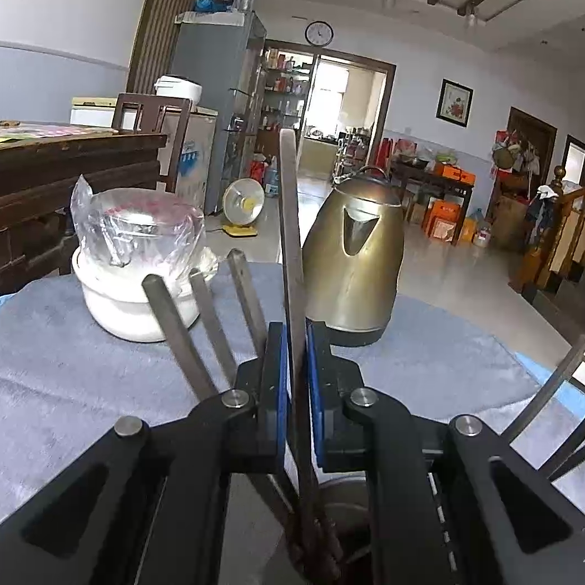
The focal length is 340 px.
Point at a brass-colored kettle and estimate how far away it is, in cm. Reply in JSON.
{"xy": [355, 256], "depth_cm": 43.2}
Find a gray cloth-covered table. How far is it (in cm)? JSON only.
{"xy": [30, 395], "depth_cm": 23.8}
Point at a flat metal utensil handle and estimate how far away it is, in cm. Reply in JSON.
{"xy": [289, 218], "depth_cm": 12.5}
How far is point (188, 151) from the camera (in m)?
2.110
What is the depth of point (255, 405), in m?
0.077
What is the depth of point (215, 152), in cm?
286.3
